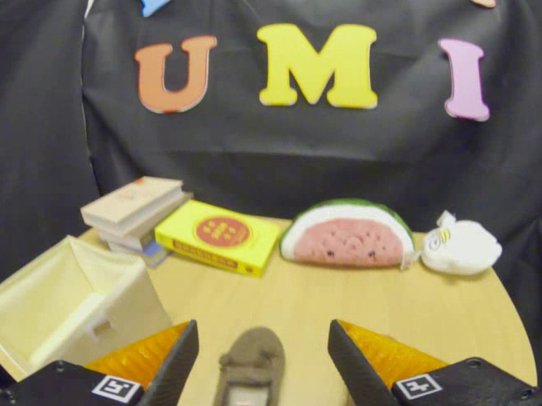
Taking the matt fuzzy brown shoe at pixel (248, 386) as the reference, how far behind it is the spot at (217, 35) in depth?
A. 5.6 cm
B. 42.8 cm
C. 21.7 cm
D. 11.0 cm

B.

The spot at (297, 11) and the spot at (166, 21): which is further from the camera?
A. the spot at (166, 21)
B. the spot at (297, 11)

A.

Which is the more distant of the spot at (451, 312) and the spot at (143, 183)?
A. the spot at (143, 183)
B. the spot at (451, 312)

A.

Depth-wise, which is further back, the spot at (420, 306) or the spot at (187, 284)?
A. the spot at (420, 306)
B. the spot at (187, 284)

B.

